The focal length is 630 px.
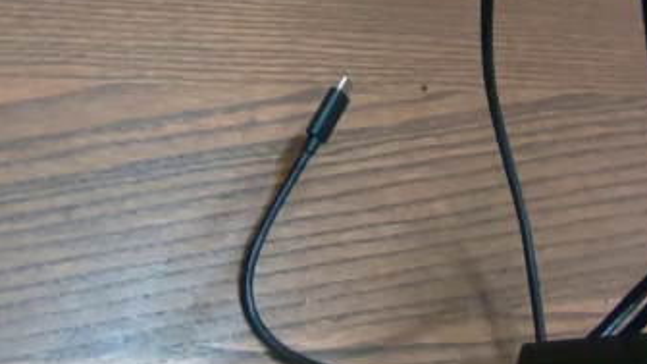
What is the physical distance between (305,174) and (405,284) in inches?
2.59

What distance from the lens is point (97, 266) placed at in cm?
23.2

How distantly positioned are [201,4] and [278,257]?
0.14m

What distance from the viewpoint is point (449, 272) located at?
0.959 ft

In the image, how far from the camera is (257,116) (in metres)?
0.29

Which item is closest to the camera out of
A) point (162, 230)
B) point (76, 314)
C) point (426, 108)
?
point (76, 314)

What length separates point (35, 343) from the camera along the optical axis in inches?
8.31

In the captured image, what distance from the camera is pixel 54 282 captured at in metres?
0.22

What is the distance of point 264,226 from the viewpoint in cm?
26.4

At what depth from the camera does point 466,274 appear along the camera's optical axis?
29.6cm

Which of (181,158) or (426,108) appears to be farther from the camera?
(426,108)

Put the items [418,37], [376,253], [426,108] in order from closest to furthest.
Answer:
[376,253], [426,108], [418,37]

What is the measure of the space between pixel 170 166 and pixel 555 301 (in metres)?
0.19

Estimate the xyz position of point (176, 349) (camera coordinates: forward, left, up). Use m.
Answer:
(0.230, 0.056, -0.063)

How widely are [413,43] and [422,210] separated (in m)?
0.10

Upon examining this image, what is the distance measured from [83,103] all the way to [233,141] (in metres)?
0.07

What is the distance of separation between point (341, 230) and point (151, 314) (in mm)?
93

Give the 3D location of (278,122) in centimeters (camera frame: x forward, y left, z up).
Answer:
(29.5, 2.2, 2.8)

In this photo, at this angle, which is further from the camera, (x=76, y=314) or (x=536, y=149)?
(x=536, y=149)

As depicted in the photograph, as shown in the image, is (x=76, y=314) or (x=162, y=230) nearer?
(x=76, y=314)

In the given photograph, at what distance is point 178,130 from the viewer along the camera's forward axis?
0.27 meters

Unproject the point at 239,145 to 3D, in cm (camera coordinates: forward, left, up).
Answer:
(28.1, 3.8, 1.6)

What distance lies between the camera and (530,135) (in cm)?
35.3
